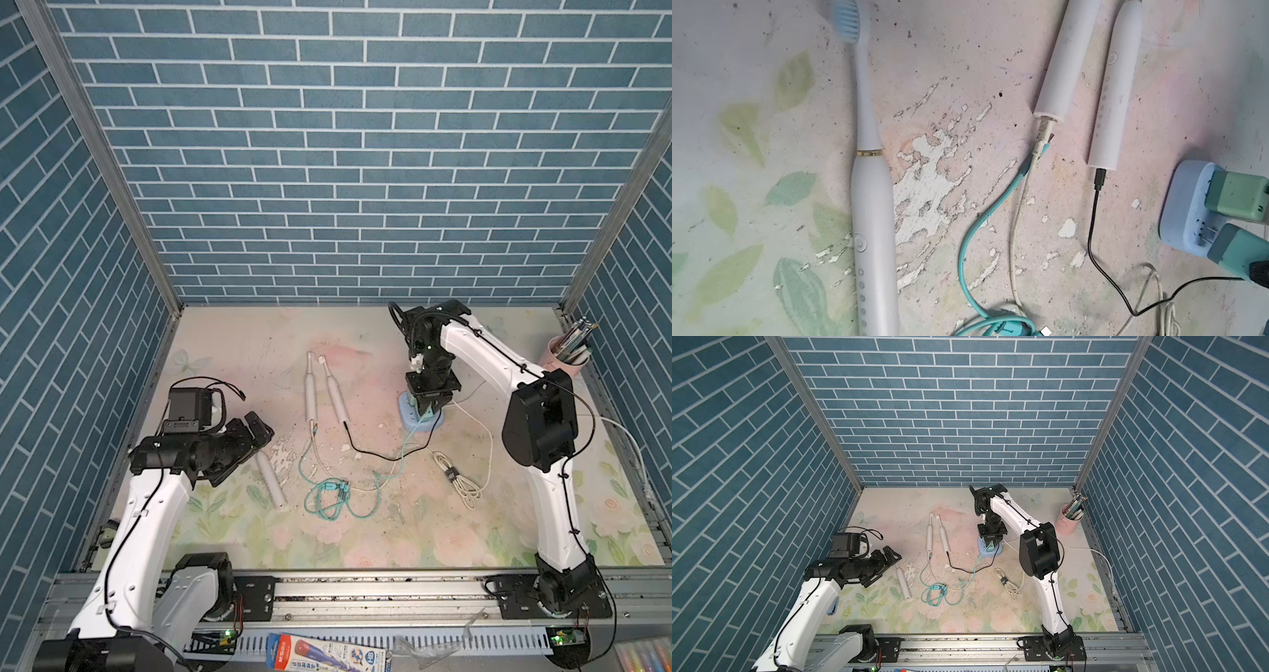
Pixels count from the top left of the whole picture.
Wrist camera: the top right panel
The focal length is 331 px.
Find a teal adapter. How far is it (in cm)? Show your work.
Location: (1243, 253)
Edge pixels: (1233, 274), (1253, 234)
Size in pixels = √((1253 − 1233)² + (274 − 234)²) = 45 px
True size ≈ 4.1 cm
Depth = focal length × true size / size in pixels = 331 × 4.1 / 45 = 30.2 cm
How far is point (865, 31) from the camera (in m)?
0.187
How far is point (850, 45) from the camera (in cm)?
18.7
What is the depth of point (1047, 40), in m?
0.258
